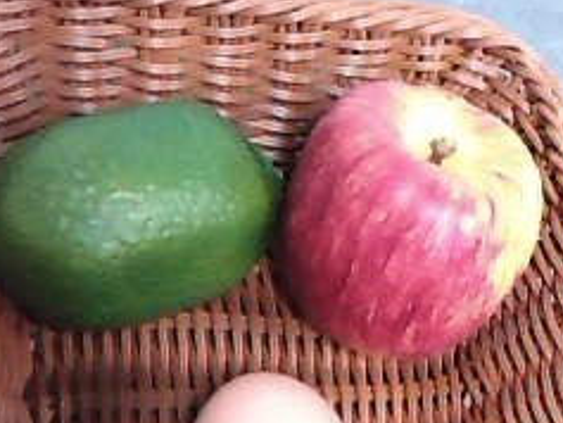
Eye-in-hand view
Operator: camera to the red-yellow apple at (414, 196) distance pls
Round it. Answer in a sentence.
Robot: The camera is separated from the red-yellow apple at (414, 196) by 27 cm.
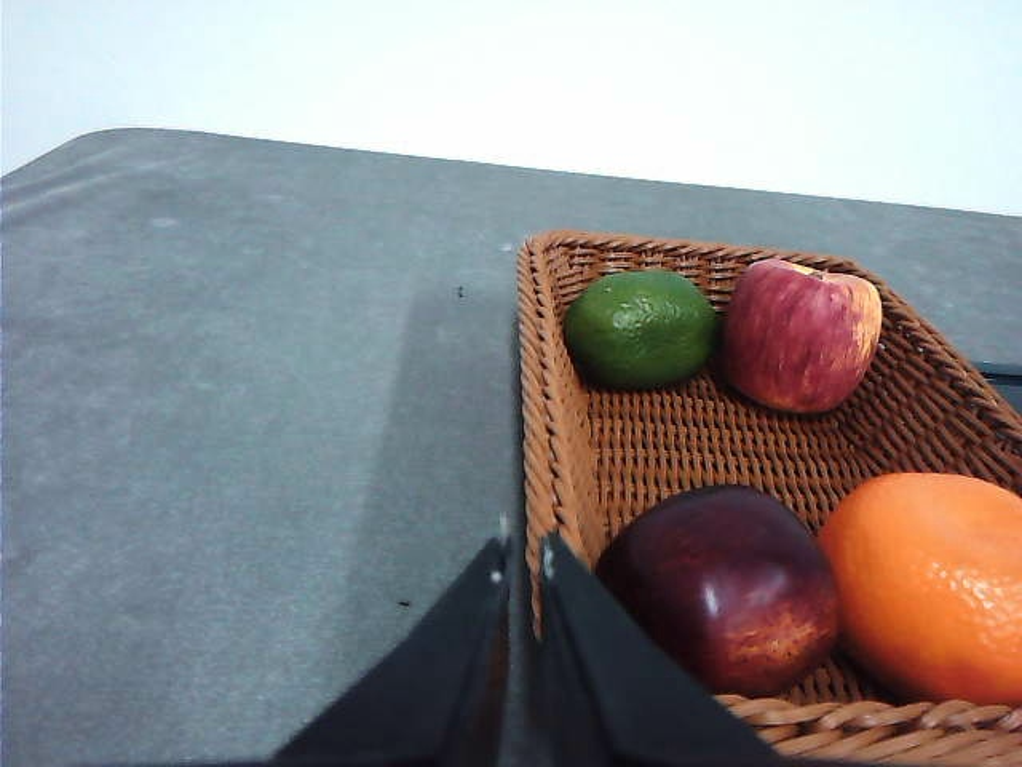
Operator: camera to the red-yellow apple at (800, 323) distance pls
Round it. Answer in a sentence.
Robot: The camera is separated from the red-yellow apple at (800, 323) by 33 cm.
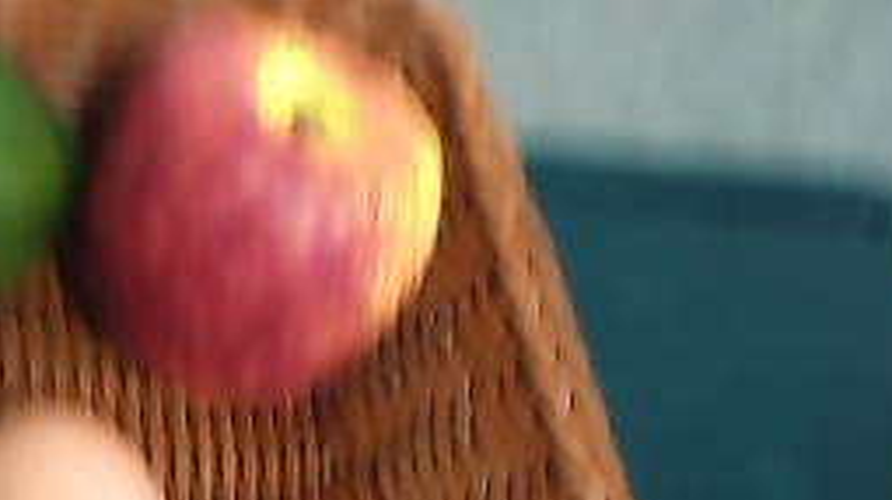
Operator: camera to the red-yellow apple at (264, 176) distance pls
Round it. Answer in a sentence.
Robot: The camera is separated from the red-yellow apple at (264, 176) by 29 cm.
